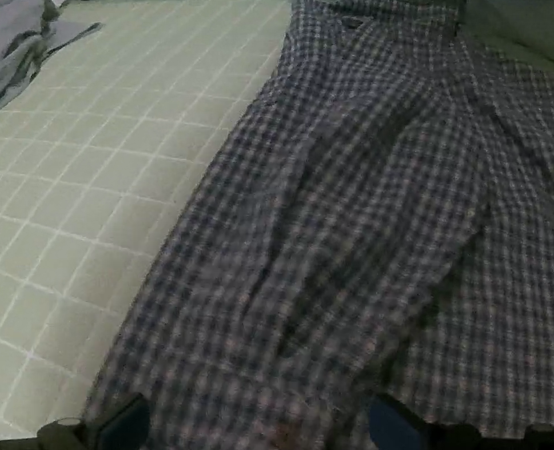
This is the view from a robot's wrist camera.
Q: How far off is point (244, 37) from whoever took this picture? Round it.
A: 50cm
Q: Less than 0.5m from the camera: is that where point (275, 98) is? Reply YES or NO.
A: YES
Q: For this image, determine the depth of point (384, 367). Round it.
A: 22cm
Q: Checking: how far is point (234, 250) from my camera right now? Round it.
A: 27cm
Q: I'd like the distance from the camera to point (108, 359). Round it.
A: 23cm
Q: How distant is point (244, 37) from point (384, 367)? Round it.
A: 43cm
